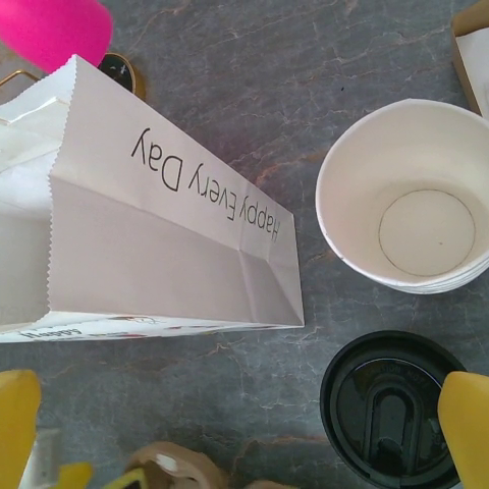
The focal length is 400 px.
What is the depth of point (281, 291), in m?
0.35
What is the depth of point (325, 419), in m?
0.24
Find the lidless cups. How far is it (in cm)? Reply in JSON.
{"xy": [419, 195], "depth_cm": 27.5}
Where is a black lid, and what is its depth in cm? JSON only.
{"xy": [393, 408], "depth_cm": 21.7}
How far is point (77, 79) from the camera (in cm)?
16.6
